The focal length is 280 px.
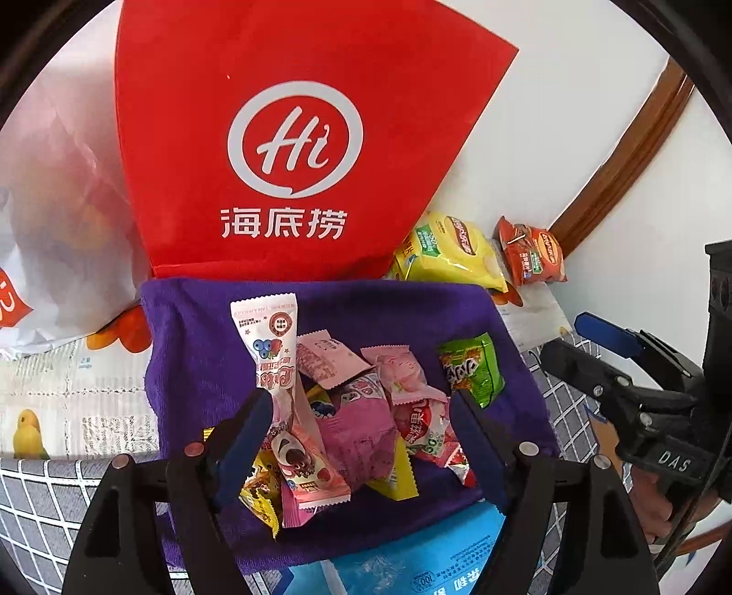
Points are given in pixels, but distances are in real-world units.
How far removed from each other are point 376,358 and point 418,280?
0.120m

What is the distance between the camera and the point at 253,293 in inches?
8.62

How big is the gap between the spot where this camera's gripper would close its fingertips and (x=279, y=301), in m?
0.069

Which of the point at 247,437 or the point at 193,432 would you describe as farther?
the point at 193,432

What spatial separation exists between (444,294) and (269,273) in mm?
178

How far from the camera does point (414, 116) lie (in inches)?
5.53

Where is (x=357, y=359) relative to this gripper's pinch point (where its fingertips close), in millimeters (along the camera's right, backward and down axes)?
(-1, -79, -3)

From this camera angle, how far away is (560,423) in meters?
0.271

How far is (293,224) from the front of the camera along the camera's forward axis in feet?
0.649

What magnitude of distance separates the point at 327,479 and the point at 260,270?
6.74 inches

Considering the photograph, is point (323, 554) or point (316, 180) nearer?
point (323, 554)

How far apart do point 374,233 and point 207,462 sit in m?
0.204

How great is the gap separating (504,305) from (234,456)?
0.390 meters

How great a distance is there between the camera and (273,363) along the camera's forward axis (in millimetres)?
143

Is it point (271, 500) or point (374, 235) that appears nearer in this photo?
point (271, 500)

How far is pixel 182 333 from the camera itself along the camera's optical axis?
0.186 m

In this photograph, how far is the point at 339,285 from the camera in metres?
0.246

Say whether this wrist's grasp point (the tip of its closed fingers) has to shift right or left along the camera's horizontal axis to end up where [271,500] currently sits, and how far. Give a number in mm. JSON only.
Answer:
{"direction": "left", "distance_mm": 45}

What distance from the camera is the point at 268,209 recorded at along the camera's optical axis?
0.590 feet

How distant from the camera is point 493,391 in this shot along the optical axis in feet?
0.726

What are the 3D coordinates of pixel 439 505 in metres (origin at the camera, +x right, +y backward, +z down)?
(0.058, -0.164, 0.135)

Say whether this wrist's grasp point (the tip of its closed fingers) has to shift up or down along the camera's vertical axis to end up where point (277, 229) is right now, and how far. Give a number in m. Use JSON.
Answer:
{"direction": "up", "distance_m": 0.100}

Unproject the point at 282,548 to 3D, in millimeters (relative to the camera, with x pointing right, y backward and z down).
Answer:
(-47, -126, 142)

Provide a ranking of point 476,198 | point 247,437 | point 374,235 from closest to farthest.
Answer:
point 247,437 < point 374,235 < point 476,198

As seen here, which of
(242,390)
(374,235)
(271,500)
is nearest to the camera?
(271,500)

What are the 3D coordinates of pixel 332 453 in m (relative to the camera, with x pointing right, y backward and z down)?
(-0.015, -0.140, 0.073)

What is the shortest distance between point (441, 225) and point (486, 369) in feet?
0.649
